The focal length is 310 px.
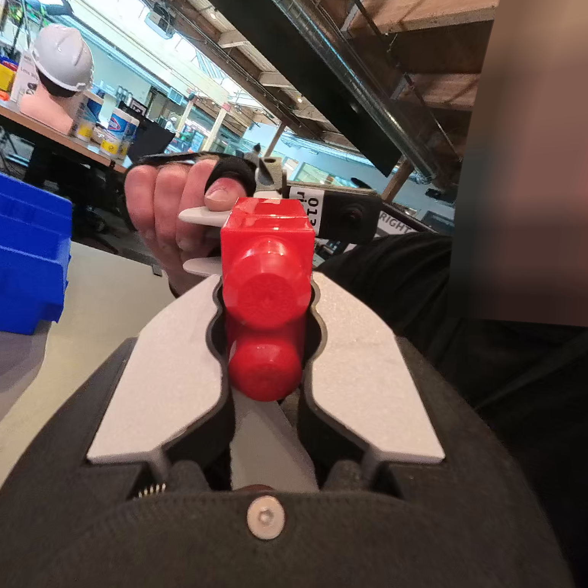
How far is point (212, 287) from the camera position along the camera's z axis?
0.371ft

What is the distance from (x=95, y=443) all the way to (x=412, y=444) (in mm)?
66

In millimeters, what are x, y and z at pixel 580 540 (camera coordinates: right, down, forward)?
(233, 203, 266)

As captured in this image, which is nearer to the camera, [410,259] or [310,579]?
[310,579]

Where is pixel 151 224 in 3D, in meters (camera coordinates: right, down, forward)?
(-0.100, -0.048, 0.207)

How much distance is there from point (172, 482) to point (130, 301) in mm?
501

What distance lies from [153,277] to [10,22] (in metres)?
6.877

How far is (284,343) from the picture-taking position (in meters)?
0.101

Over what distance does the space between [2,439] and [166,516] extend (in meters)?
0.282

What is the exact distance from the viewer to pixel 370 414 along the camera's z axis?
0.231 feet

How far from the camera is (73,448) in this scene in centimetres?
5.8

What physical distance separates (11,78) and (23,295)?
187.9cm

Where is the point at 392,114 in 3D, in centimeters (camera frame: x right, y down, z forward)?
(132.2, -244.7, 445.7)

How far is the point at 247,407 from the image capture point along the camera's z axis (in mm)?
425

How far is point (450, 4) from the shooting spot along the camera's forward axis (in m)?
2.893

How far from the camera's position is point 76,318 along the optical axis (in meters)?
0.378

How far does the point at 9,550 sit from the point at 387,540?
0.194ft

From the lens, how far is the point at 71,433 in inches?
2.37

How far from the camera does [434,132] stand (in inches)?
198.44
